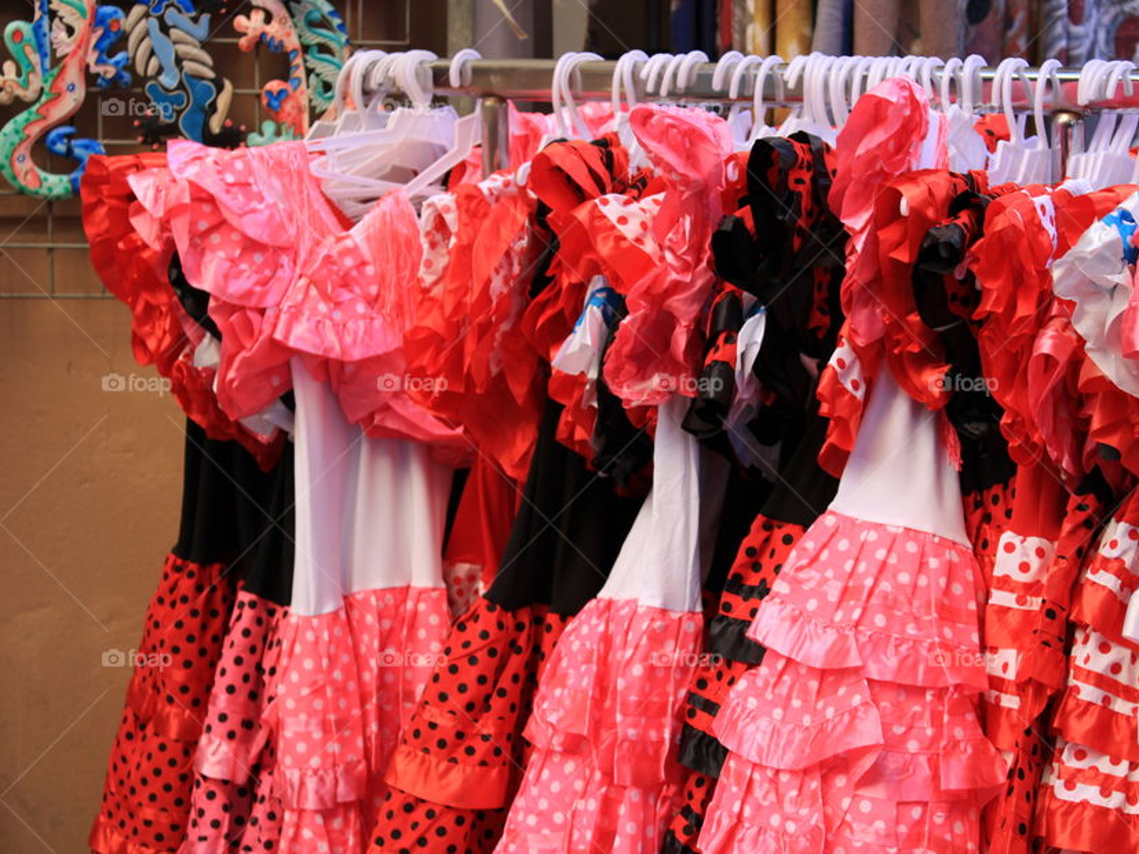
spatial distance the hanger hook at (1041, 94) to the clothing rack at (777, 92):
0.28 m
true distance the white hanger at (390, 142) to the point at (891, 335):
0.76 m
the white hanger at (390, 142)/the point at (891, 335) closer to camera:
the point at (891, 335)
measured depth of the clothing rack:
2.37 m
